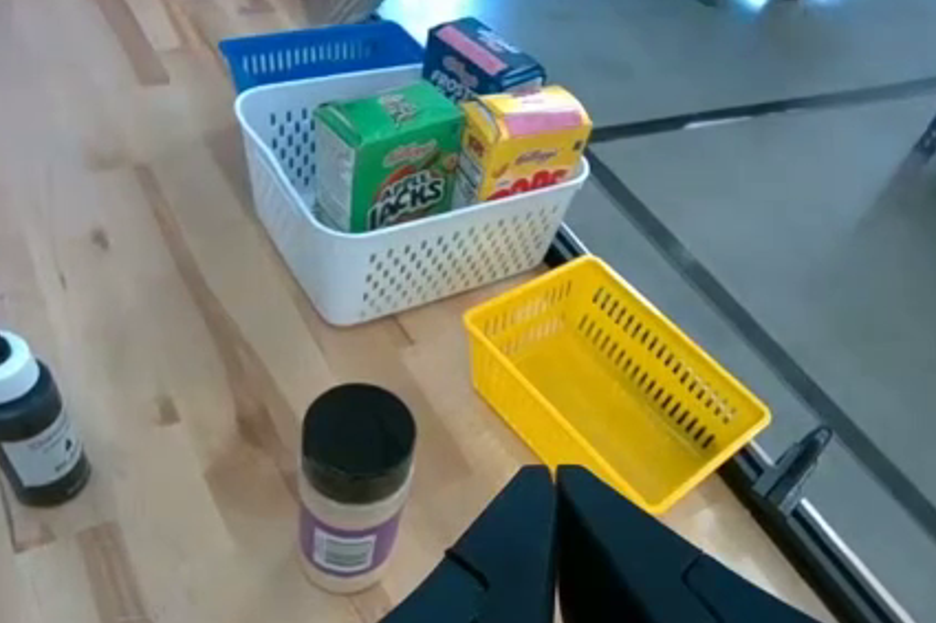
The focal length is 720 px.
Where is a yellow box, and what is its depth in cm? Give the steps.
Pixel: (531, 124)
Opposite edges: (461, 153), (590, 125)
Size in pixels = √((590 − 461)² + (153 − 125)²) = 132 px
Actual size ≈ 8.2 cm
Depth = focal length × actual size / size in pixels = 720 × 8.2 / 132 = 44.7 cm
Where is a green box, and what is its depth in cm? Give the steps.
Pixel: (388, 133)
Opposite edges: (318, 158), (457, 154)
Size in pixels = √((457 − 318)² + (158 − 154)²) = 139 px
Actual size ≈ 7.8 cm
Depth = focal length × actual size / size in pixels = 720 × 7.8 / 139 = 40.4 cm
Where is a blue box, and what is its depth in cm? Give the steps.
Pixel: (476, 64)
Opposite edges: (424, 66), (519, 48)
Size in pixels = √((519 − 424)² + (66 − 48)²) = 97 px
Actual size ≈ 6.2 cm
Depth = focal length × actual size / size in pixels = 720 × 6.2 / 97 = 46.0 cm
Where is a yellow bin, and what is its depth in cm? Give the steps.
Pixel: (624, 406)
Opposite edges: (500, 296), (703, 476)
Size in pixels = √((703 − 500)² + (476 − 296)²) = 271 px
Actual size ≈ 16.0 cm
Depth = focal length × actual size / size in pixels = 720 × 16.0 / 271 = 42.5 cm
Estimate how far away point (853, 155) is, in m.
2.440
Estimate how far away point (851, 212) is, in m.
2.211
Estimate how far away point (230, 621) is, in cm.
32.9
